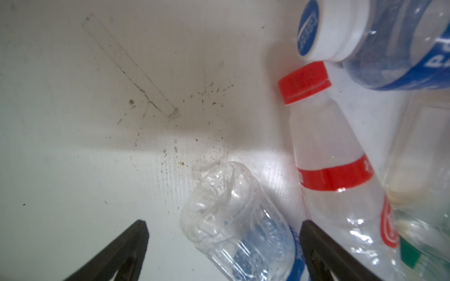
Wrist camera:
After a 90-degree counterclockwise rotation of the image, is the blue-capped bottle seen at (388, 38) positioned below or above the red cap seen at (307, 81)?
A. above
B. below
A.

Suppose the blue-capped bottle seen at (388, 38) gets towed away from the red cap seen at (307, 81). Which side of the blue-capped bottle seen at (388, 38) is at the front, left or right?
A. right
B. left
A.

